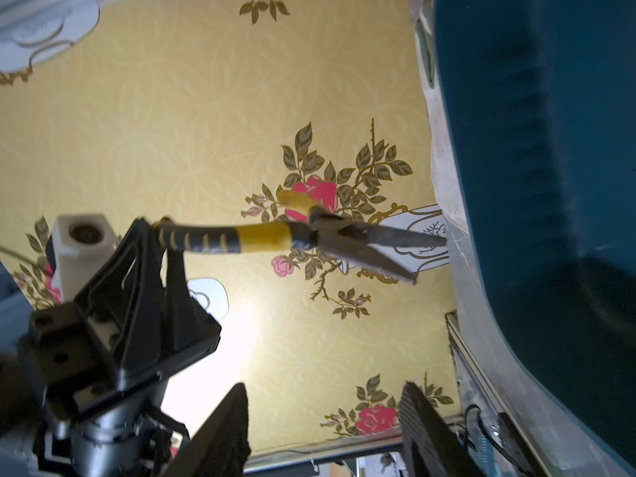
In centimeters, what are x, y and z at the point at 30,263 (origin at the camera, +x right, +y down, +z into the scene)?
(-67.0, 5.4, 63.8)

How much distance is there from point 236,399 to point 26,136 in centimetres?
76.3

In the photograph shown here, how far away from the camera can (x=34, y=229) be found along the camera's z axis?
2.005 feet

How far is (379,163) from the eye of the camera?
1.676 feet

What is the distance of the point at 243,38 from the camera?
47.1 cm

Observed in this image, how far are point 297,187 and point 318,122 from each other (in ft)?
0.382

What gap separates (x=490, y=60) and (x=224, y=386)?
78.9 centimetres

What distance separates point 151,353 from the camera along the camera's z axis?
5.76 inches

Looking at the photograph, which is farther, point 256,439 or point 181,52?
point 256,439

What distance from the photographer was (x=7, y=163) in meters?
0.570

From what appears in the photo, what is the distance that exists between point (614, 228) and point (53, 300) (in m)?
0.970

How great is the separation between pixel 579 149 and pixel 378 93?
0.360 metres

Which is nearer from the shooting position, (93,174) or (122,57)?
(122,57)

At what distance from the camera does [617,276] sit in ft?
0.531

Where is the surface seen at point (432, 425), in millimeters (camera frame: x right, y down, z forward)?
(30, 46, 71)

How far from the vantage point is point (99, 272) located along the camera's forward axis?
5.87 inches

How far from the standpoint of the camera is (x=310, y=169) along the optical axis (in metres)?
0.527

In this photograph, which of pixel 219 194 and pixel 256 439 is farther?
pixel 256 439

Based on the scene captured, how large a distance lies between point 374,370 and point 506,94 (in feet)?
2.004

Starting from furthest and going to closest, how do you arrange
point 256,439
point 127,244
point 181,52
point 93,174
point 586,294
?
1. point 256,439
2. point 93,174
3. point 181,52
4. point 586,294
5. point 127,244

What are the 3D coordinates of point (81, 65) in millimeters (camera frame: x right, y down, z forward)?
(-431, -294, 501)

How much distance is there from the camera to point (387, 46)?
1.473 feet

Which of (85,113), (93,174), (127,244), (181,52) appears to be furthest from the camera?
(93,174)
